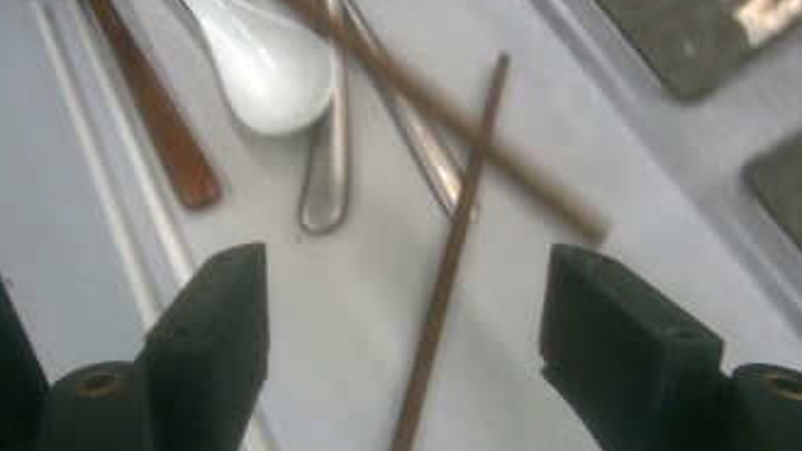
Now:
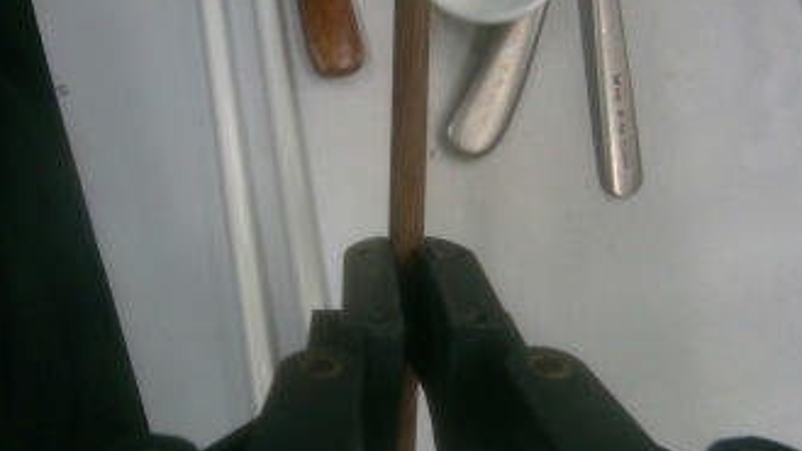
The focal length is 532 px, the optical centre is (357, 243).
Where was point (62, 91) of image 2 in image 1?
[9, 284]
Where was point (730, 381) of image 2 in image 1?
hidden
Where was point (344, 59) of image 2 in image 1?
[207, 192]
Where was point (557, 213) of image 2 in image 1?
[419, 252]
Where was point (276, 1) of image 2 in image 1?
[150, 170]
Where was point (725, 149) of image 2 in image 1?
[544, 157]
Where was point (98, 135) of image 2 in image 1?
[40, 306]
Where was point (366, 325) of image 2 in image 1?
on the gripper
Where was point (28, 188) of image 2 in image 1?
[10, 373]
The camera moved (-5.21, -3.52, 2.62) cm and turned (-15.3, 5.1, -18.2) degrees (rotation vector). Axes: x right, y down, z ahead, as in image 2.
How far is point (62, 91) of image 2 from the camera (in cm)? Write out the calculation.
Match in image 1: (9, 284)
Lens distortion: small
Without the rotation = (9, 284) rotated by (15.3, -5.1, 18.2) degrees = (-52, 8)
Disparity in x = -52 - 62 = -114 px
Pixels from centre = -52 - 357 = -409 px
Depth = (focal length * move right - pixels from centre * move ahead) / disparity = (532 * (-5.21) - (-409) * 2.62) / (-114) = (-2771.72 - (-1071.58)) / (-114) = -1700.14 / (-114) = 14.9 cm
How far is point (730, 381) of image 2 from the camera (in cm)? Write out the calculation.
Match in image 1: hidden, so can't triangulate
Depth: about 18.3 cm
